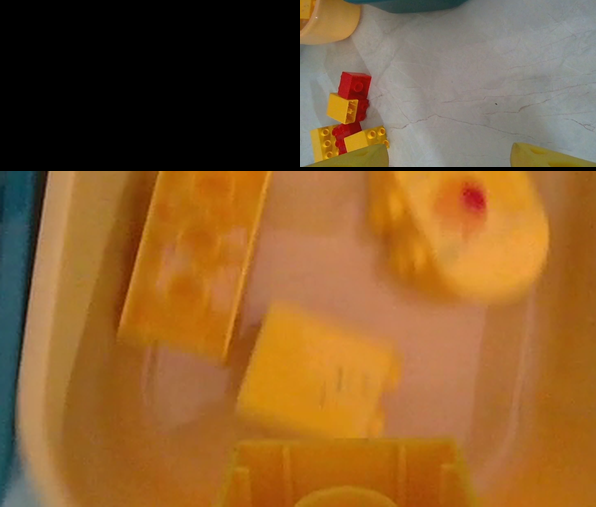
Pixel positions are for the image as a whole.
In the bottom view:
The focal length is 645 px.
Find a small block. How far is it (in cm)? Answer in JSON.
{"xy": [315, 373], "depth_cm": 18.1}
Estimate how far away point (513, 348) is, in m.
0.222
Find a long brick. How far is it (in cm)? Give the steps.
Position in the image: (195, 242)
Opposite edges: (145, 226), (253, 253)
Size in pixels = √((253 - 145)² + (253 - 226)²) = 111 px
Real size ≈ 3.2 cm
Distance from the camera = focal length × real size / size in pixels = 645 × 3.2 / 111 = 18.6 cm
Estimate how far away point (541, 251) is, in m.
0.193
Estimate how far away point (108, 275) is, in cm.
17.7
